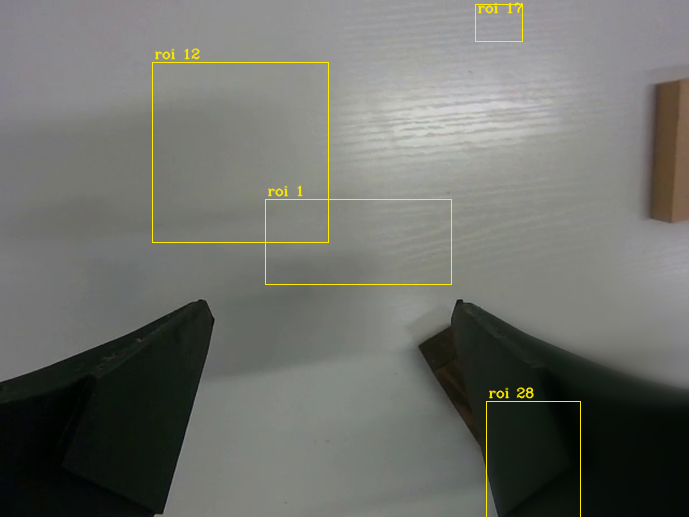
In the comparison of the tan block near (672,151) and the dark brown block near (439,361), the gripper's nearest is the dark brown block.
